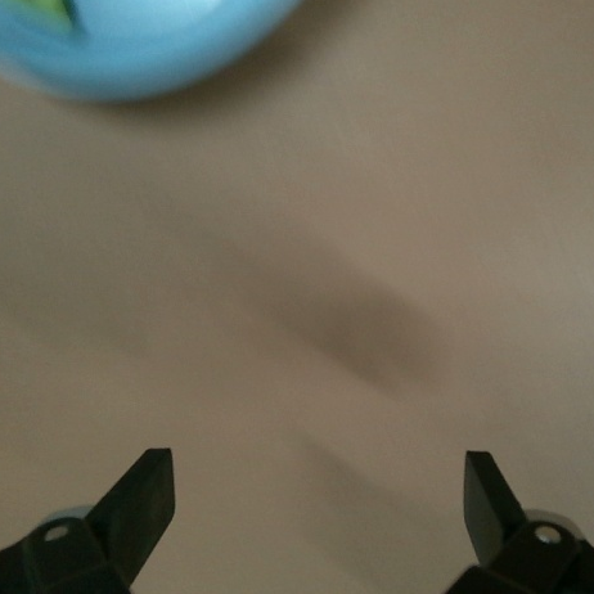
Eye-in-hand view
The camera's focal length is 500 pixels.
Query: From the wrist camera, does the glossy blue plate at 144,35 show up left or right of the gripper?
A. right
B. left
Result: B
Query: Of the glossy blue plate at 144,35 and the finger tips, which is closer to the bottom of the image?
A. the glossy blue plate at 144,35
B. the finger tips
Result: B
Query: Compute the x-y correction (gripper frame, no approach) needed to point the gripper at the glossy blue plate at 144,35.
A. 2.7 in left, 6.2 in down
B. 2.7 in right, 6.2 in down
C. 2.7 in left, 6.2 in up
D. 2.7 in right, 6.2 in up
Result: C
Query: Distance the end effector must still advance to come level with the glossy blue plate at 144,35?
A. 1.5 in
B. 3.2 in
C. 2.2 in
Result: A
